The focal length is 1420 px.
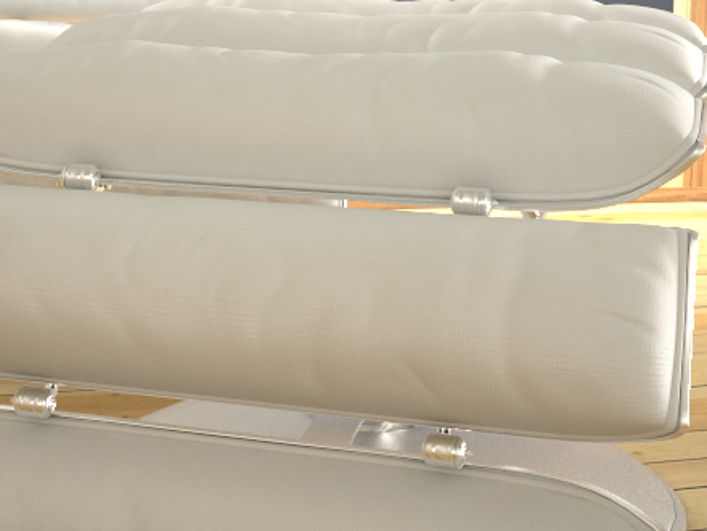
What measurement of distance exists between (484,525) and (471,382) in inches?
3.6

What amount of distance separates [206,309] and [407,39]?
0.34 metres

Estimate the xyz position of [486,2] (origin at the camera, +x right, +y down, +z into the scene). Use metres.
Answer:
(0.12, -0.24, 1.28)

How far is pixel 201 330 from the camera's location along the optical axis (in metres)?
0.88

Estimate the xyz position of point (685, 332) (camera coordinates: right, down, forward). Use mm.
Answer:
(193, 38, 849)

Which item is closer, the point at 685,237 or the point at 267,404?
the point at 685,237

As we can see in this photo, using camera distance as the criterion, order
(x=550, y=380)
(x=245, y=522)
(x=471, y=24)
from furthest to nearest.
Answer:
1. (x=471, y=24)
2. (x=245, y=522)
3. (x=550, y=380)

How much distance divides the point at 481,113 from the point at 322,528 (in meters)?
0.28

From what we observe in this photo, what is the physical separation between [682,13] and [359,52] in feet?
7.35

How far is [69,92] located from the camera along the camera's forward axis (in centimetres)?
102

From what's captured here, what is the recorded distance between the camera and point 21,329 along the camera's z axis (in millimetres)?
912

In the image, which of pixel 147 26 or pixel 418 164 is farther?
pixel 147 26

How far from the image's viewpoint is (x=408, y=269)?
847 millimetres

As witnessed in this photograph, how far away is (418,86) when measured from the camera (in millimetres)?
956

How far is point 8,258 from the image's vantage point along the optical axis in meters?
0.91

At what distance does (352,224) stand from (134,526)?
0.78ft

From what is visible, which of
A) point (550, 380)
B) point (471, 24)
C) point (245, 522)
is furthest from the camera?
point (471, 24)

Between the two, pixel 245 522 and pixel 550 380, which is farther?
pixel 245 522

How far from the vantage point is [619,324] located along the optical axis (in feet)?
2.70

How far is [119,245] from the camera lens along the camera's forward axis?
35.4 inches

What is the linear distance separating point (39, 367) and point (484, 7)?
548mm

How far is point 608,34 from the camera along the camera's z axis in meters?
1.09

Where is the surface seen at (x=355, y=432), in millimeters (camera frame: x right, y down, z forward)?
(1, 133, 1174)
